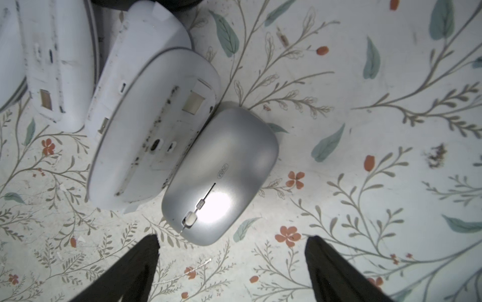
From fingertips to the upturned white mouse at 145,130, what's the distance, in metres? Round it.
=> about 0.08 metres
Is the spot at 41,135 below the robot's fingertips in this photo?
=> no
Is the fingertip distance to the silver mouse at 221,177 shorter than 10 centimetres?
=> yes
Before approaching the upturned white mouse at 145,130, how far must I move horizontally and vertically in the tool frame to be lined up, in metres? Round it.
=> 0.05 metres left, 0.05 metres up
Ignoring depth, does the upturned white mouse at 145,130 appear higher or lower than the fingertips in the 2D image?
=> higher
